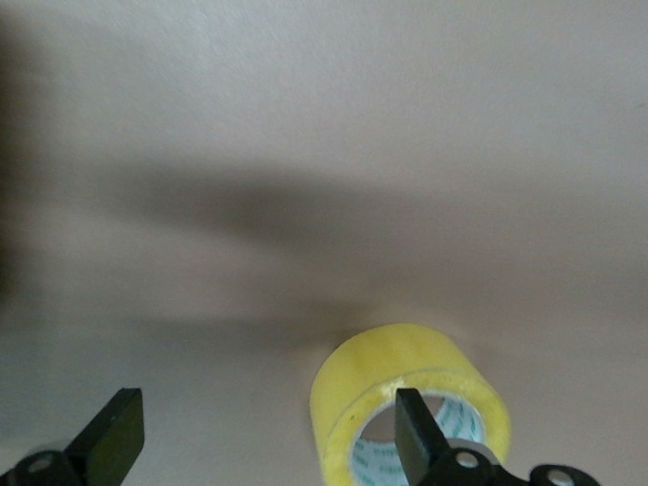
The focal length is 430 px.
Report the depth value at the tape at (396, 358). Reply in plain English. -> I'd estimate 9.2 inches.
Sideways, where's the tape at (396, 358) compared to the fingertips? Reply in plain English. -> About 2.5 inches right, I think.
